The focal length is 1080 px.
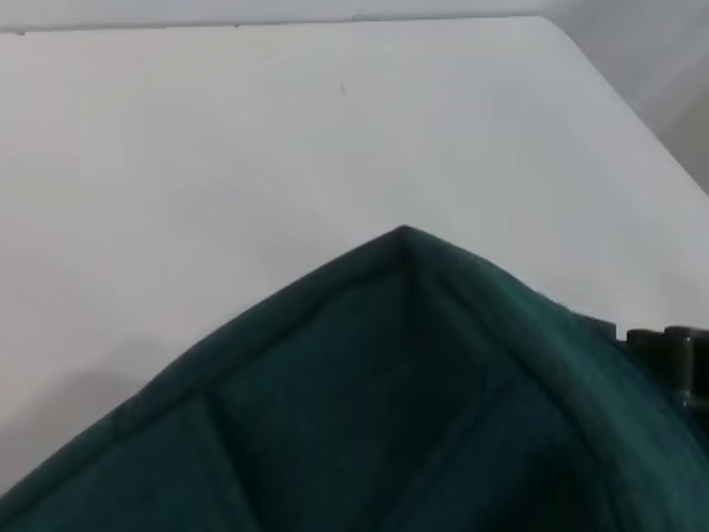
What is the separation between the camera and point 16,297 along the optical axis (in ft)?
1.249

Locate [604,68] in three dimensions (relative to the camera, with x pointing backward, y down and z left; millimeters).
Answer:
(-1081, -199, -252)

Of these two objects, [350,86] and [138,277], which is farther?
[350,86]

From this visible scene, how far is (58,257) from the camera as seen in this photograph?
40.2cm

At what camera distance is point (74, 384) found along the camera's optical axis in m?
0.372

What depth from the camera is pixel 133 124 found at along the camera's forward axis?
1.557ft

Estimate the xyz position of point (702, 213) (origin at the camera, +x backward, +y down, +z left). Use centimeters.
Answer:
(-80.4, -4.0, -26.1)

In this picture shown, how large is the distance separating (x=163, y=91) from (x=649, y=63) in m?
0.788

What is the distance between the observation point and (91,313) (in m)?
0.395

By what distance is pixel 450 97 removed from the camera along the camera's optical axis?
674 mm

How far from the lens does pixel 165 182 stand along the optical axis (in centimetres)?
46.3

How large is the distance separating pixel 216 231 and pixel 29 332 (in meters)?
0.110

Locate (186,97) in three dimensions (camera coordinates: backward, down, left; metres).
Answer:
(-0.509, -0.079, 0.078)

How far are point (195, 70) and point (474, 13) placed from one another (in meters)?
0.291

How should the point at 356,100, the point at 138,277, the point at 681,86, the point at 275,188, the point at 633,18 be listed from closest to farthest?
the point at 138,277 → the point at 275,188 → the point at 356,100 → the point at 633,18 → the point at 681,86

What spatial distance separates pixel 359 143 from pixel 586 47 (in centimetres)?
47.9

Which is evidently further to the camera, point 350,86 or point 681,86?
point 681,86

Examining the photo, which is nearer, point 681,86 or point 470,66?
point 470,66

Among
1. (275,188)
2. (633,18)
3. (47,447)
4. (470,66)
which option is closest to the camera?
(47,447)

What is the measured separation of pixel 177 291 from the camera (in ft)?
1.403

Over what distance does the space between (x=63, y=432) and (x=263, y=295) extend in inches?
4.74

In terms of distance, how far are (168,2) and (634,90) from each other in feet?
2.705

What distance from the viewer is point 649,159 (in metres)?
0.806
